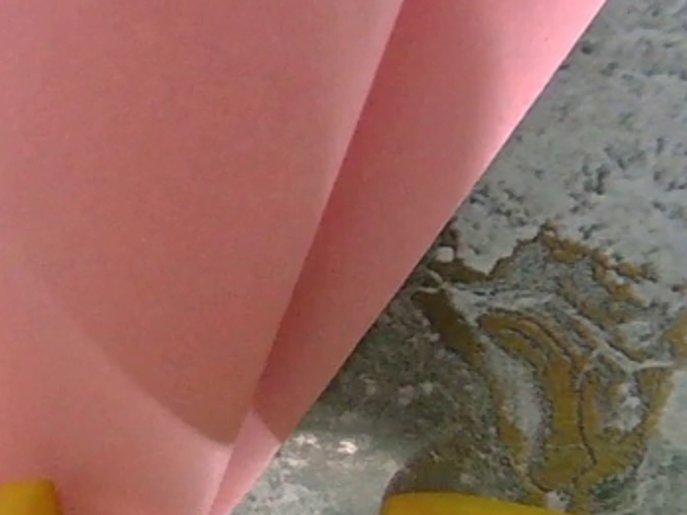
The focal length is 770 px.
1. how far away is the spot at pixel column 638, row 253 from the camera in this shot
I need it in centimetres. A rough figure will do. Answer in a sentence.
In camera coordinates, the spot at pixel column 638, row 253 has a depth of 8 centimetres.
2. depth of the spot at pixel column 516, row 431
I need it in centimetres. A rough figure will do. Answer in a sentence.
From the viewpoint of this photo, the spot at pixel column 516, row 431 is 9 centimetres away.
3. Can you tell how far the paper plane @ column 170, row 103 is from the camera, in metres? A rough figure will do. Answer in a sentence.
Looking through the camera, the paper plane @ column 170, row 103 is about 0.07 metres away.
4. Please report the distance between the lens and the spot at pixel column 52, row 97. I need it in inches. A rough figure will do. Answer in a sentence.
The z-distance from the camera to the spot at pixel column 52, row 97 is 3 inches.
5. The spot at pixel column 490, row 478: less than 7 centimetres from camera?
no
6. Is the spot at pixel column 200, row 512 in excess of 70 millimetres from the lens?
yes
